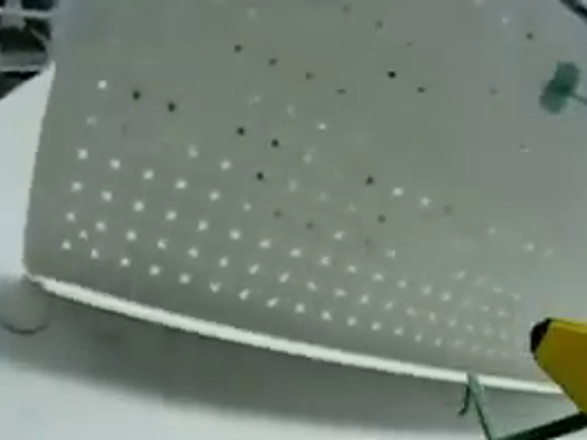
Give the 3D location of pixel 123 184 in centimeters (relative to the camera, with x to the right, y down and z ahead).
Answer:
(-12.5, -2.7, 33.1)

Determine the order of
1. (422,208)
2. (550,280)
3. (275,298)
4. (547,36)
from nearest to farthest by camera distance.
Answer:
(547,36)
(422,208)
(275,298)
(550,280)

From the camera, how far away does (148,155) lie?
32.3 centimetres

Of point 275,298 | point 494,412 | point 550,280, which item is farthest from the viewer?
point 494,412

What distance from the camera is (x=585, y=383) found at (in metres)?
0.073

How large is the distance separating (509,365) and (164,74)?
47.2 cm

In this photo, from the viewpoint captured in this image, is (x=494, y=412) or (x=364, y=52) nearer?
(x=364, y=52)

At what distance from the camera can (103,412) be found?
0.968 feet

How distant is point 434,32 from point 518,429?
422 mm

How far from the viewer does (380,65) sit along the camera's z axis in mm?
309

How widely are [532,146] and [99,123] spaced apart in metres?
0.332

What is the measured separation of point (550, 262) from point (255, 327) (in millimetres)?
292

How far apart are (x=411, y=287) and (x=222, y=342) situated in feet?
0.579

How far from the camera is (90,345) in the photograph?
34.2 centimetres

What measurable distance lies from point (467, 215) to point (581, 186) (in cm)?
11.8

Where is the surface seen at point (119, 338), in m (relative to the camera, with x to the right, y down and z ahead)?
(-0.145, 0.089, 0.360)

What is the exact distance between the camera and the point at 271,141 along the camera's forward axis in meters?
0.329

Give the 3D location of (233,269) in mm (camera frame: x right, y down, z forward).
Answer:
(-49, 38, 379)

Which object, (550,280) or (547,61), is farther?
(550,280)

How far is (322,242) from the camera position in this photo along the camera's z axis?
0.376 m

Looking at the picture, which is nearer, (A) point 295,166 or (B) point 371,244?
(A) point 295,166

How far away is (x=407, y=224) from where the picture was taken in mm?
377

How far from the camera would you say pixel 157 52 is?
28.9cm
